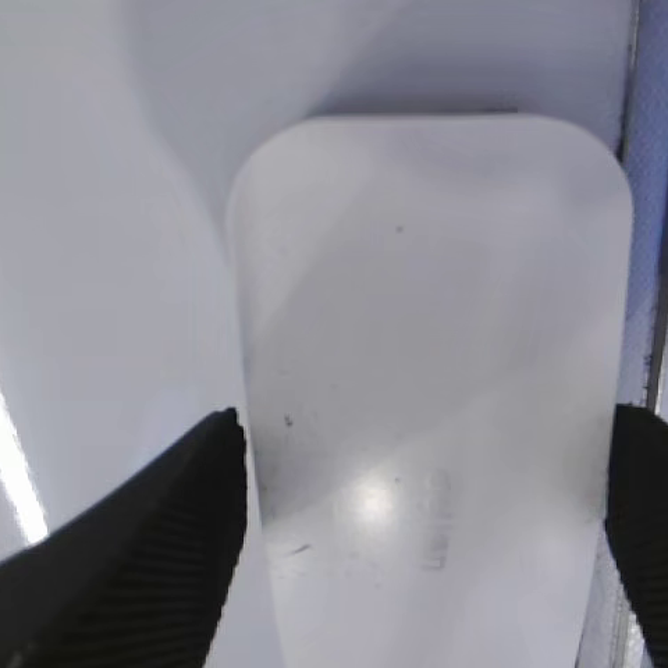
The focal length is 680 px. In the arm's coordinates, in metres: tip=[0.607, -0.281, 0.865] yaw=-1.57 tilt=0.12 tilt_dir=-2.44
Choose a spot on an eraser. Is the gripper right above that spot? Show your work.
Eraser: pixel (429, 320)
Going straight down, the gripper lands at: (425, 452)
Gap right in the image ≈ 0.001 m
Gap up in the image ≈ 0.026 m
Image right, in the arm's axes = (cos(yaw), sin(yaw)) = (cos(-1.57), sin(-1.57)) = (0.001, -1.000)
Image up, in the arm's axes = (-sin(yaw), cos(yaw)) = (1.000, 0.001)
Move = gap right × image right + gap up × image up = 0.001 × (0.001, -1.000) + 0.026 × (1.000, 0.001) = (0.026, -0.001) m
Goal = tip + move = (0.607, -0.281) + (0.026, -0.001) = (0.633, -0.282) m
Distance to move = √(0.026² + (-0.001)²) = 0.026 m
Lined up (within 0.02 m)? 0.026 ≥ 0.02, so no
